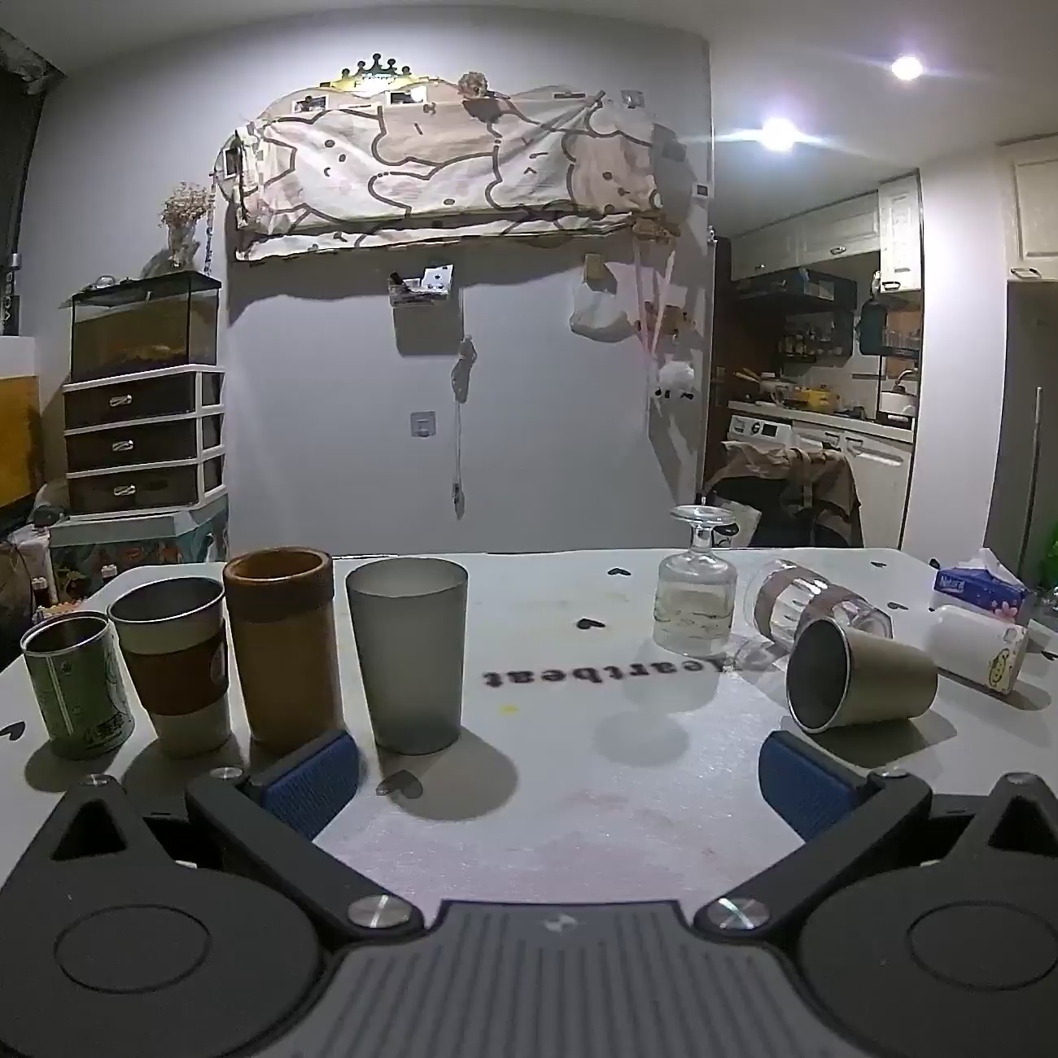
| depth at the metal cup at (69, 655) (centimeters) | 29.6 |
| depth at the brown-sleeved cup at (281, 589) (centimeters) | 32.6 |
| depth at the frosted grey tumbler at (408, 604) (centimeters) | 33.4 |
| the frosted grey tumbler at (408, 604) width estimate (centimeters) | 6.4 |
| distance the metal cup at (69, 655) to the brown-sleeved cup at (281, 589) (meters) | 0.163 |
